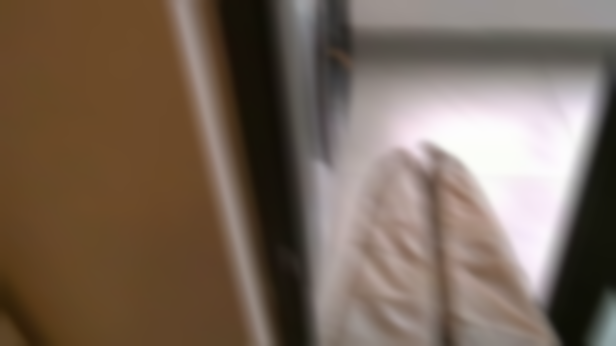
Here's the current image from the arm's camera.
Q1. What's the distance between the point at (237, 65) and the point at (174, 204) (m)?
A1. 0.161 metres.

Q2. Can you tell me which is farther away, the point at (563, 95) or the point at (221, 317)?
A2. The point at (563, 95).

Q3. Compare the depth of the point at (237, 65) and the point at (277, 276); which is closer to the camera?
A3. The point at (237, 65).

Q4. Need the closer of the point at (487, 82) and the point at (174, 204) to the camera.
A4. The point at (174, 204).

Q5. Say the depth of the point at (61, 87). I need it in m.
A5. 0.535 metres.

